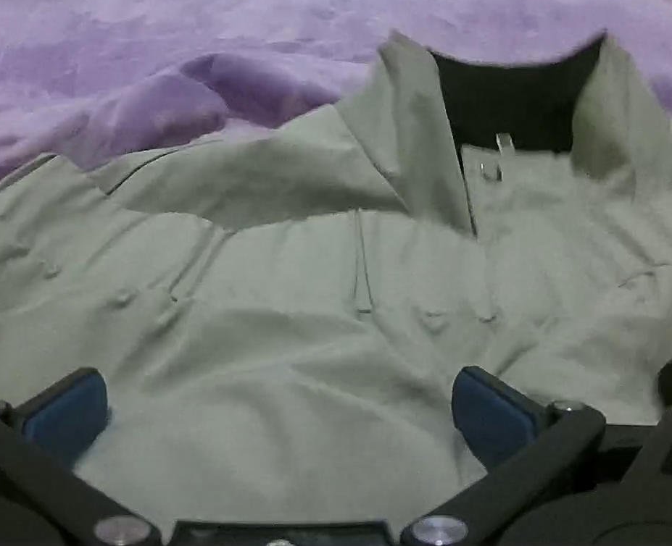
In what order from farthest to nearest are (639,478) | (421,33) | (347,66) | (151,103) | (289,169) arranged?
(421,33) > (347,66) > (151,103) > (289,169) > (639,478)

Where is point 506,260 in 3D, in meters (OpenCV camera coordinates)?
(0.065, -0.004, 0.201)

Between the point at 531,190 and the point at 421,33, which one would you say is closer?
the point at 531,190

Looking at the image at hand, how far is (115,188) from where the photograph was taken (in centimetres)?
21.3

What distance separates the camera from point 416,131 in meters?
0.217

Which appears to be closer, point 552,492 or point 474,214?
point 552,492

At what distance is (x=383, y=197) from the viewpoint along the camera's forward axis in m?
0.212

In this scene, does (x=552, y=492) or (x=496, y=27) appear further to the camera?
(x=496, y=27)

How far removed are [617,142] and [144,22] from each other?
1.265ft

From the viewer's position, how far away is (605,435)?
89 mm

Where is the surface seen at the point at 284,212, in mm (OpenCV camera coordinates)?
(-20, -24, 211)

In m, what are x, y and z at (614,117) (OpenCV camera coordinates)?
(0.134, -0.071, 0.226)

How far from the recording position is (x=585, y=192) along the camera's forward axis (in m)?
0.229

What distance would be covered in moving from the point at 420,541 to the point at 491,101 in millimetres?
237

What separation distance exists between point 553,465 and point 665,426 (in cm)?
2.6

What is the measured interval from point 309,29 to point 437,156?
22.1cm

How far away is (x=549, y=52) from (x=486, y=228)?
0.203 meters

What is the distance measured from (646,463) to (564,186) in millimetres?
185

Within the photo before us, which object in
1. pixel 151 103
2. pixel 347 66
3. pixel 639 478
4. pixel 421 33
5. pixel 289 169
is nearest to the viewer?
pixel 639 478

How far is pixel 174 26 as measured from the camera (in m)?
0.404

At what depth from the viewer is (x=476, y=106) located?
25.2cm

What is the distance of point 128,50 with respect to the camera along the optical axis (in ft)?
1.263

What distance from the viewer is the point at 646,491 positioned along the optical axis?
64mm
